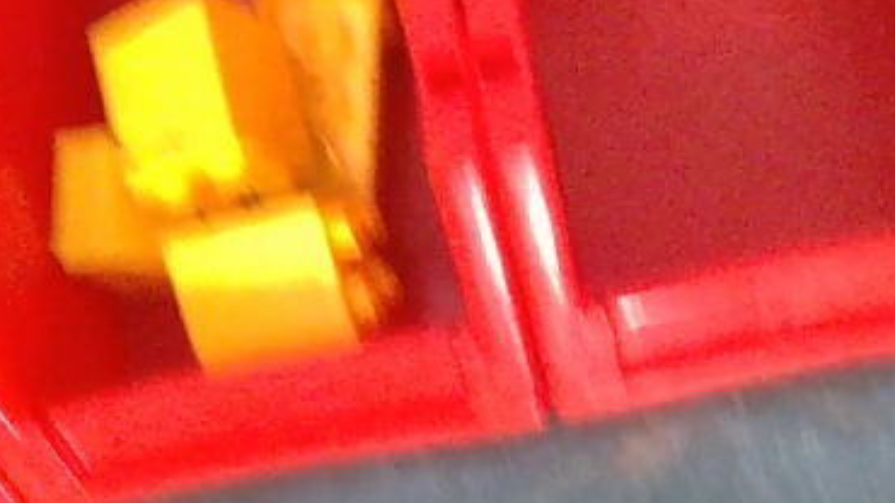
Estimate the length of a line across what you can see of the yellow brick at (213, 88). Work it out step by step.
True span ≈ 4.3 cm
Edges: (110, 117), (290, 68)
Span in pixels = √((290 - 110)² + (117 - 68)²) = 187 px
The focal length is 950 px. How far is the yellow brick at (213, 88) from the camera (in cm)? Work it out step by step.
Distance = focal length × true span / span in pixels = 950 × 4.3 / 187 = 21.8 cm
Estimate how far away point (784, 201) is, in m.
0.229
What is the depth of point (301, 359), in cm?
19.7
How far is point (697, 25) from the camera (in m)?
0.242
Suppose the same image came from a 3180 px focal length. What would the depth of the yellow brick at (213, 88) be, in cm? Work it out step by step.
Distance = focal length × true span / span in pixels = 3180 × 4.3 / 187 = 73.1 cm
